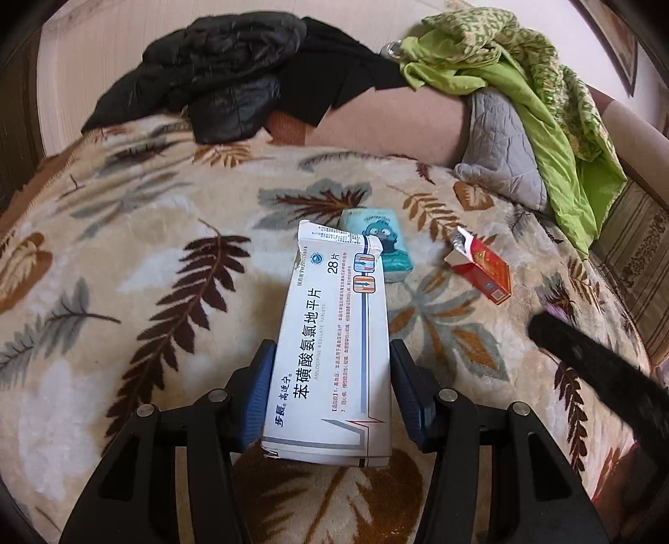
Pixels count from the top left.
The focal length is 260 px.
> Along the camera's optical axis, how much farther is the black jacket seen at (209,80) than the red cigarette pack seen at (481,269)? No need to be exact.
I'd say 0.08 meters.
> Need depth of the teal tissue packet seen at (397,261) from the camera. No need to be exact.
Close to 0.21 meters.
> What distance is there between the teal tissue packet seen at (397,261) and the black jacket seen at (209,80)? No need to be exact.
Looks like 0.45 meters.
